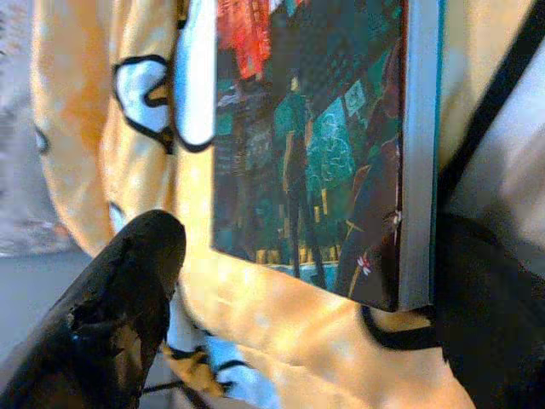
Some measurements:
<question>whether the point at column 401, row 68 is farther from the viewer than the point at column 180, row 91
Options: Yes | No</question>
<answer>No</answer>
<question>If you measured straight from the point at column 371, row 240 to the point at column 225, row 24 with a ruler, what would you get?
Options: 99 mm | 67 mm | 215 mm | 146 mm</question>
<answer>146 mm</answer>
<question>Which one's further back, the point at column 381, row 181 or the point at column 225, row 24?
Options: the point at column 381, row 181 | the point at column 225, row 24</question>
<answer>the point at column 225, row 24</answer>
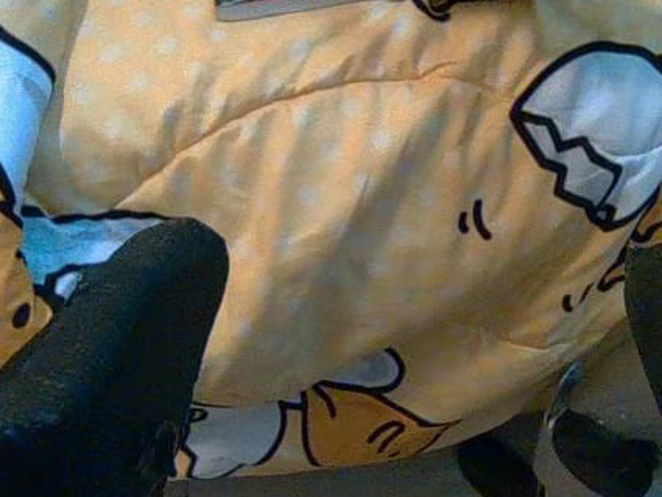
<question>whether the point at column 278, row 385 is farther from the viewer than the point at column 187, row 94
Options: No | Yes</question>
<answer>Yes</answer>
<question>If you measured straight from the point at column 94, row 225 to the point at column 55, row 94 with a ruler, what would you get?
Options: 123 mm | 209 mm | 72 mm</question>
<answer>72 mm</answer>
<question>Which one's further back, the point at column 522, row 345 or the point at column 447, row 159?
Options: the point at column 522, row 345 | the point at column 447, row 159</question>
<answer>the point at column 522, row 345</answer>
